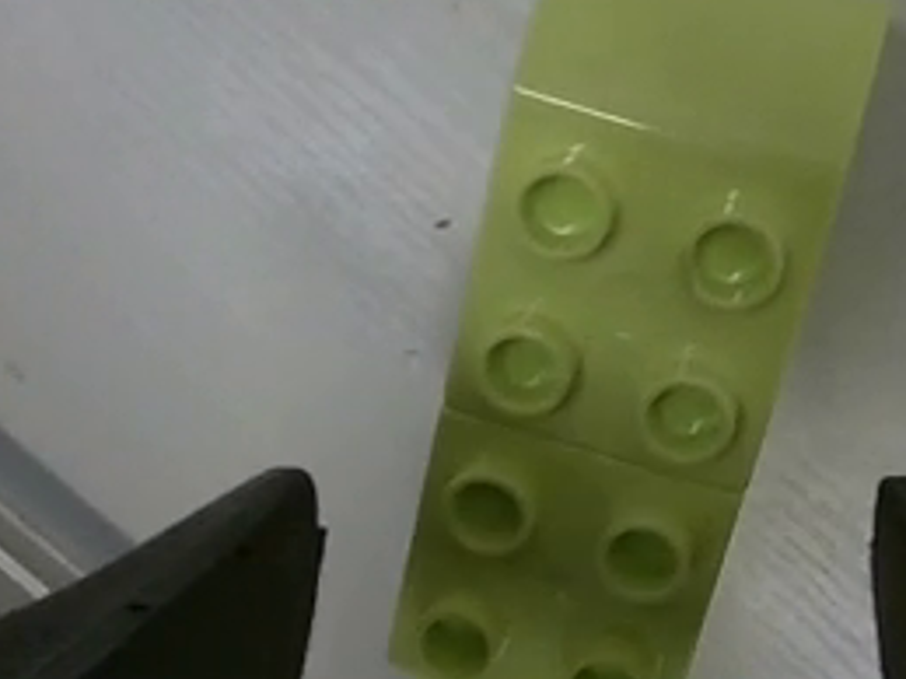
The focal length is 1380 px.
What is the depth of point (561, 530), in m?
0.137
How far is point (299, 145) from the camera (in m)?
0.170
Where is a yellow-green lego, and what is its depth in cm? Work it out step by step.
Position in the image: (694, 78)
Edges: (467, 311), (770, 398)
Size in pixels = √((770 − 467)² + (398 − 311)²) = 315 px
Physical size ≈ 3.0 cm
Distance = focal length × physical size ÷ size in pixels = 1380 × 3.0 ÷ 315 = 13.1 cm
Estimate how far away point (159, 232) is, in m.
0.177
